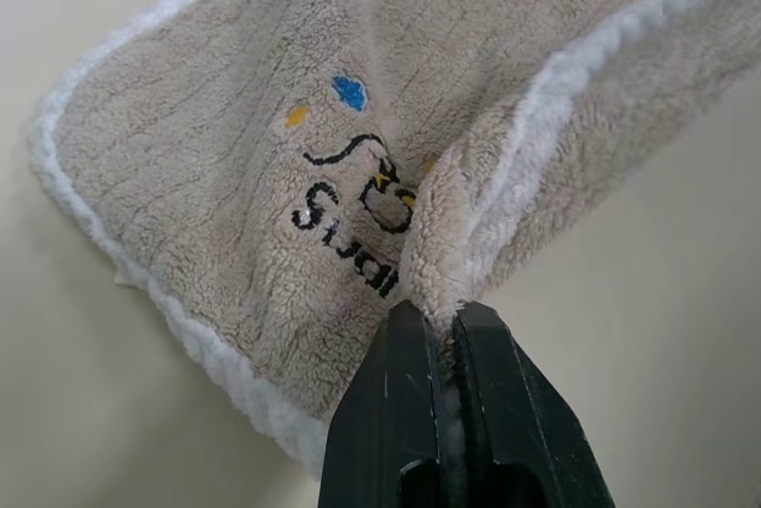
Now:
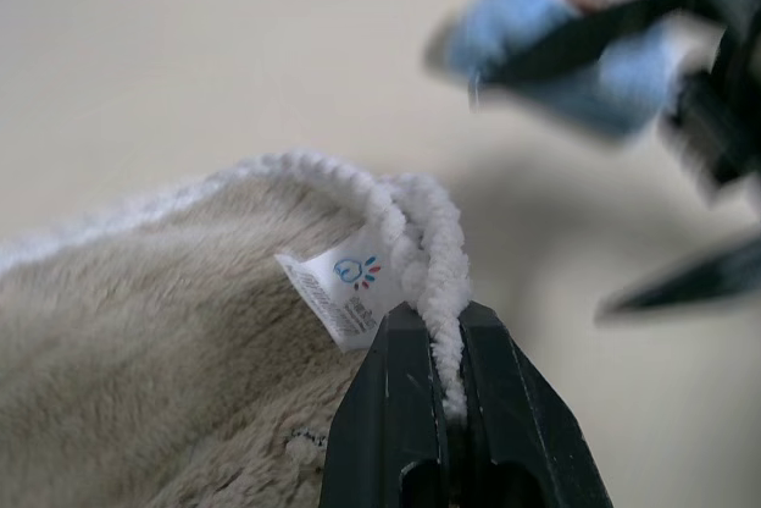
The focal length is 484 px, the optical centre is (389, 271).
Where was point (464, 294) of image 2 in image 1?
moved
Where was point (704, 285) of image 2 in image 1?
out of view
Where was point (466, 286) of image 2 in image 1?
moved
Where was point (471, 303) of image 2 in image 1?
on the gripper
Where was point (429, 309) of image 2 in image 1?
moved
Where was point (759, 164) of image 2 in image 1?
out of view
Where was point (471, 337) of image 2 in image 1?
on the gripper
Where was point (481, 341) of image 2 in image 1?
on the gripper
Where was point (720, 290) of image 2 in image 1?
out of view
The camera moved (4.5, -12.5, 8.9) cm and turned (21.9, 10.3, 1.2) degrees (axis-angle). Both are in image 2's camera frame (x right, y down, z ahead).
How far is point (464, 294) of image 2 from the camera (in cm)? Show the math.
Match in image 1: it moved, so can't triangulate
Estimated depth: about 8.3 cm
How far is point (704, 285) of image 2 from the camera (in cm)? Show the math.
Match in image 1: out of view, so can't triangulate
Estimated depth: about 11.5 cm
